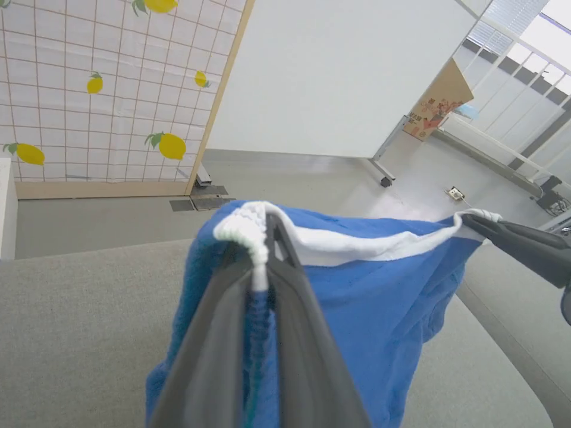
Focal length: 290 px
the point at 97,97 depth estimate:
581 millimeters
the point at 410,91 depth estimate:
1415 millimeters
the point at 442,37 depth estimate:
1251 millimeters
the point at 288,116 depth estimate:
1145 millimeters
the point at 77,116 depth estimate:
590 millimeters
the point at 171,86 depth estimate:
653 millimeters
